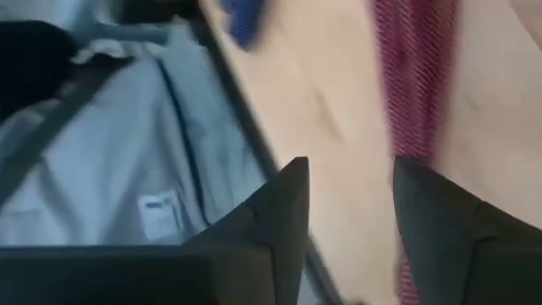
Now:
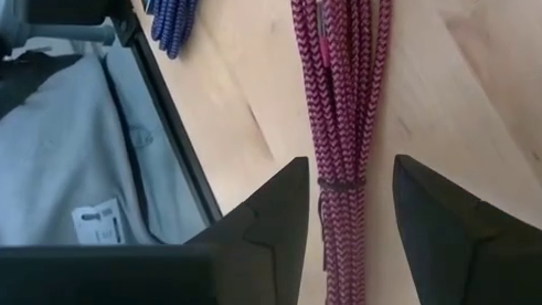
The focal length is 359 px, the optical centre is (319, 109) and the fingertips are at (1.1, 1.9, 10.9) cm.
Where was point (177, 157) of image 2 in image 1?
[246, 144]
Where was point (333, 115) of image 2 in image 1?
[406, 96]
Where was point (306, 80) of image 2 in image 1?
[383, 64]
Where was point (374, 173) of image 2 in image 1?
[444, 147]
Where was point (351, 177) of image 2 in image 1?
[423, 151]
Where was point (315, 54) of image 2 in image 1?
[391, 40]
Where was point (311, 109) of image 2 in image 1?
[386, 90]
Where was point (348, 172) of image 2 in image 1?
[419, 147]
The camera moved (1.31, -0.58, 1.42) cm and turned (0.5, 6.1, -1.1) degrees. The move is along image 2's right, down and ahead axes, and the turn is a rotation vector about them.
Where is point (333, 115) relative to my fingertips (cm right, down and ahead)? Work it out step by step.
In image 1: (406, 96)
Lens distortion: small
Corrected for the turn = (406, 96) rotated by (-0.5, -6.1, 1.1) degrees = (367, 101)
Parallax in x = 367 - 333 = 34 px
Pixels from centre = 367 - 319 = 48 px
Depth = (focal length * move right - pixels from centre * move ahead) / parallax = (359 * 1.31 - 48 * 1.42) / 34 = (470.29 - 68.16) / 34 = 402.13 / 34 = 11.8 cm
Right of the camera = (x - centre x) * depth / focal length = (333 - 319) * 11.8 / 359 = 0.5 cm
Down from the camera = (y - centre y) * depth / focal length = (115 - 109) * 11.8 / 359 = 0.2 cm
Offset = (right, down, depth) - fingertips = (0.5, 0.2, 11.8) - (1.1, 1.9, 10.9) = (-0.6, -1.7, 0.9) cm
Would closing now pinch that exact spot? maybe
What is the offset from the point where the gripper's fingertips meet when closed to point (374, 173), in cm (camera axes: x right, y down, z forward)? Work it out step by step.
In image 1: (444, 147)
Lens distortion: small
Corrected for the turn = (444, 147) rotated by (-0.5, -6.1, 1.1) degrees = (402, 151)
Parallax in x = 402 - 374 = 28 px
Pixels from centre = 402 - 319 = 83 px
Depth = (focal length * move right - pixels from centre * move ahead) / parallax = (359 * 1.31 - 83 * 1.42) / 28 = (470.29 - 117.86) / 28 = 352.43 / 28 = 12.6 cm
Right of the camera = (x - centre x) * depth / focal length = (374 - 319) * 12.6 / 359 = 1.9 cm
Down from the camera = (y - centre y) * depth / focal length = (173 - 109) * 12.6 / 359 = 2.2 cm
Offset = (right, down, depth) - fingertips = (1.9, 2.2, 12.6) - (1.1, 1.9, 10.9) = (0.8, 0.3, 1.7) cm
Would closing now pinch that exact spot? maybe
